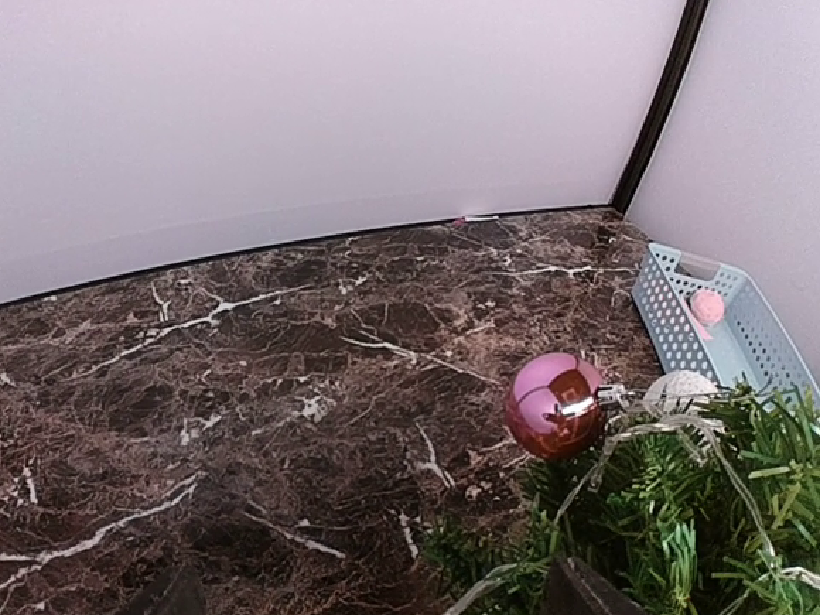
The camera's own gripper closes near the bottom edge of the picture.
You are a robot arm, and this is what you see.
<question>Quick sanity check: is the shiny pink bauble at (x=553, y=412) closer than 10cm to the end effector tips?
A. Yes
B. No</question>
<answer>B. No</answer>
